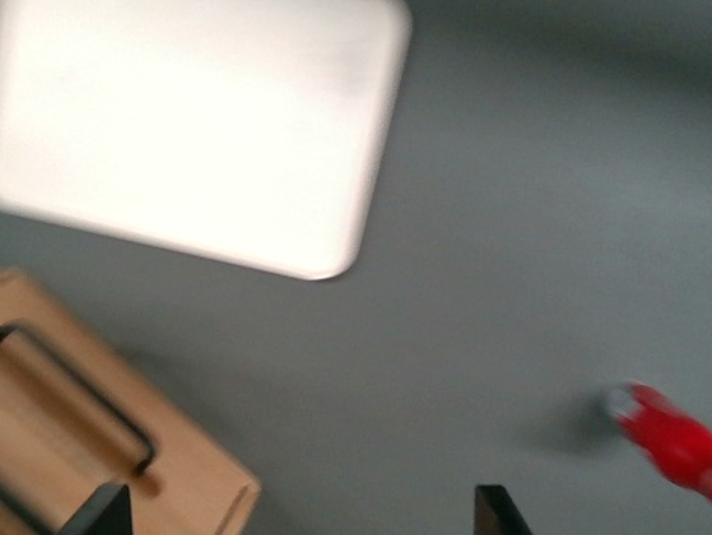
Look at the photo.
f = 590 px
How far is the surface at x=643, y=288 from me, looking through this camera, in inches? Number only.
21.9

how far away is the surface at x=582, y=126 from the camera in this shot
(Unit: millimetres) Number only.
544

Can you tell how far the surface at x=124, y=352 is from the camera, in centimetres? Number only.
58.7

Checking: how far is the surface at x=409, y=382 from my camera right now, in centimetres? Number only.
57.7

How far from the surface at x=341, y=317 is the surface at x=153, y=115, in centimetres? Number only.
26.5

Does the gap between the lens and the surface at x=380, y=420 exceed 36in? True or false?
False

